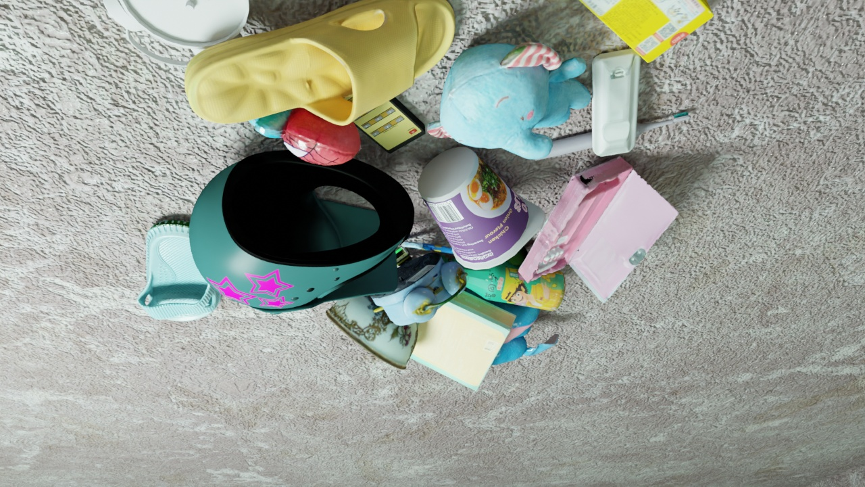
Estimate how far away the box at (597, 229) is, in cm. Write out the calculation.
Edges: (624, 159), (527, 281)
True size ~ 21.5 cm
Apparent size = sqrt((624 - 527)**2 + (281 - 159)**2) = 156 px
Focal length ~ 620 px
Depth = focal length * true size / apparent size = 620 * 21.5 / 156 = 85.4 cm
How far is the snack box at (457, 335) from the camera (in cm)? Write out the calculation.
Edges: (479, 298), (440, 374)
True size ~ 14.3 cm
Apparent size = sqrt((479 - 440)**2 + (374 - 298)**2) = 85 px
Depth = focal length * true size / apparent size = 620 * 14.3 / 85 = 104.3 cm
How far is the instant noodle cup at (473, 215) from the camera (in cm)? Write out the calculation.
Edges: (423, 168), (518, 251)
True size ~ 15.9 cm
Apparent size = sqrt((518 - 423)**2 + (251 - 168)**2) = 126 px
Depth = focal length * true size / apparent size = 620 * 15.9 / 126 = 78.2 cm
